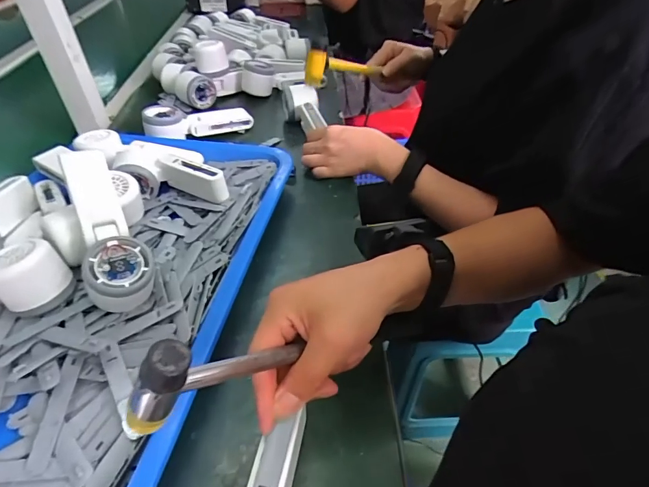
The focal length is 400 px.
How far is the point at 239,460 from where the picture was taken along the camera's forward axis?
308 millimetres

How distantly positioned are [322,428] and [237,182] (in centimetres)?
34.4

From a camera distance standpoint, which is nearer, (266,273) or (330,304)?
(330,304)

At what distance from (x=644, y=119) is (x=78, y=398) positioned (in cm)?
60.1

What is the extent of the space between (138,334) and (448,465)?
316mm

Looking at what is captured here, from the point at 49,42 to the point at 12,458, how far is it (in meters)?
0.58

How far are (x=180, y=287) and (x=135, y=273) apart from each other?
47mm

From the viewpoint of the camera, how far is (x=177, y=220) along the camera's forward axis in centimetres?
48.5

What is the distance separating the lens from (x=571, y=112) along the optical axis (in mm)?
418

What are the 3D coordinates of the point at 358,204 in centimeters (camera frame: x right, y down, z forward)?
(4.5, -5.1, 53.0)

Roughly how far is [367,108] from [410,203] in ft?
3.03

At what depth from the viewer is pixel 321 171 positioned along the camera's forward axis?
1.840 ft

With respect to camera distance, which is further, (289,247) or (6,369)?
(289,247)

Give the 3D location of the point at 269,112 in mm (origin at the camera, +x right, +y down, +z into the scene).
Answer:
(-106, -249, 769)

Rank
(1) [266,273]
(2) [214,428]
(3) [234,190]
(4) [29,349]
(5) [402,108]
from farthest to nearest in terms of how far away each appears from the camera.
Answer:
(5) [402,108], (3) [234,190], (1) [266,273], (4) [29,349], (2) [214,428]

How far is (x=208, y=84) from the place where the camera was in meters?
0.74

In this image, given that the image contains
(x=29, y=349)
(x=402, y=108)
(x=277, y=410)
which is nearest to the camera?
(x=277, y=410)

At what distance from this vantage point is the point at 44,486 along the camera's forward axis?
28.4 centimetres

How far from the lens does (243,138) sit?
691 mm

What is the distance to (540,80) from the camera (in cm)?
43.2

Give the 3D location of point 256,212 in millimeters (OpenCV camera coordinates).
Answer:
(-79, -36, 473)

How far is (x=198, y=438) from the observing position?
319 mm

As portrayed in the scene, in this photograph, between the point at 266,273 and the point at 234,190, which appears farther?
the point at 234,190
